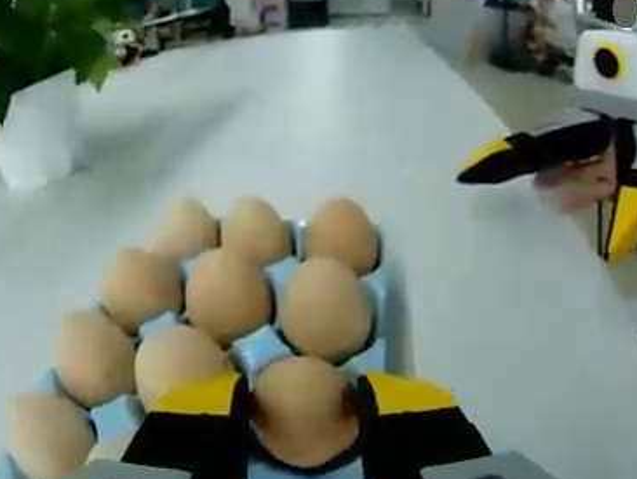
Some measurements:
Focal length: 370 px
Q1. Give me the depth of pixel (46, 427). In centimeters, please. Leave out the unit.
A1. 9.7

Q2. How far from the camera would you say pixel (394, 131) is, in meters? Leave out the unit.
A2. 0.407

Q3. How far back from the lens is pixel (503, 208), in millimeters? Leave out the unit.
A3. 274

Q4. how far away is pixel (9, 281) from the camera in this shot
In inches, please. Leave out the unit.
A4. 9.1

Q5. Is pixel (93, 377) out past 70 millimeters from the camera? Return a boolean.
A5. True

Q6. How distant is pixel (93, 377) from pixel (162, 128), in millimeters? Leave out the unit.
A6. 441

